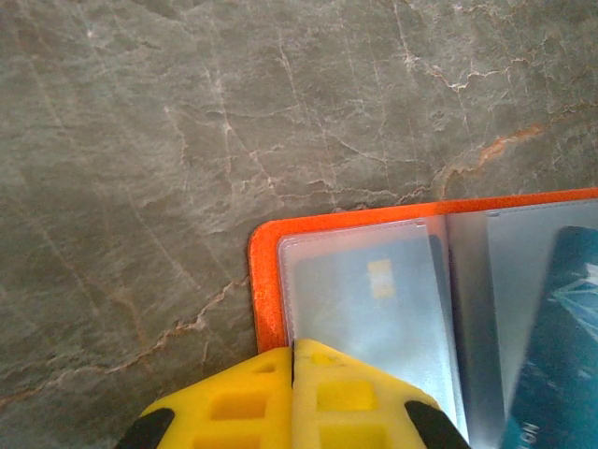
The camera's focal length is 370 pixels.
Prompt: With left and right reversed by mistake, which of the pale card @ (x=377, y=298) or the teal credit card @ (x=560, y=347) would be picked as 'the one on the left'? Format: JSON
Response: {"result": "the teal credit card"}

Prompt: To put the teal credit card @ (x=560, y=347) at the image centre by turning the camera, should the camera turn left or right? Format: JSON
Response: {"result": "right"}

